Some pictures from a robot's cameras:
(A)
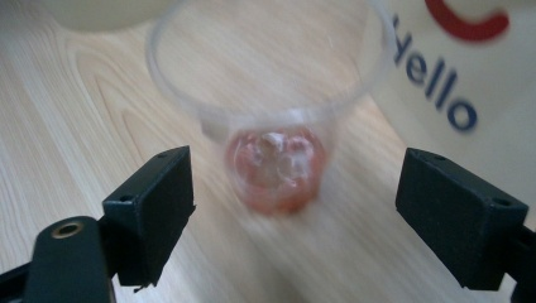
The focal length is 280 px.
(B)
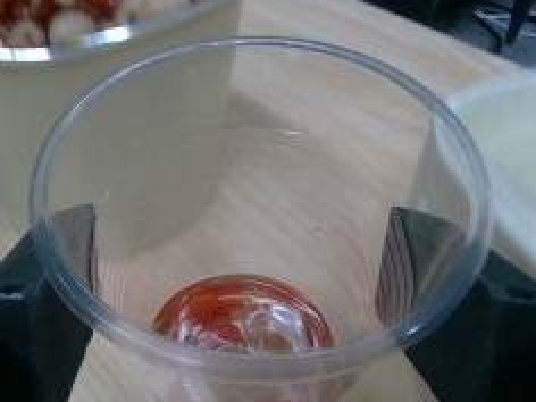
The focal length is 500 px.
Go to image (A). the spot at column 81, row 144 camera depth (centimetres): 17.8
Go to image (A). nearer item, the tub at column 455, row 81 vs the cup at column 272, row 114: tub
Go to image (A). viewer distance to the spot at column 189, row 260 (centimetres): 13.6
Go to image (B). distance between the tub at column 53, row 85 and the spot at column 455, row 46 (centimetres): 37.3
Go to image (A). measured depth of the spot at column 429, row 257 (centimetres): 13.1
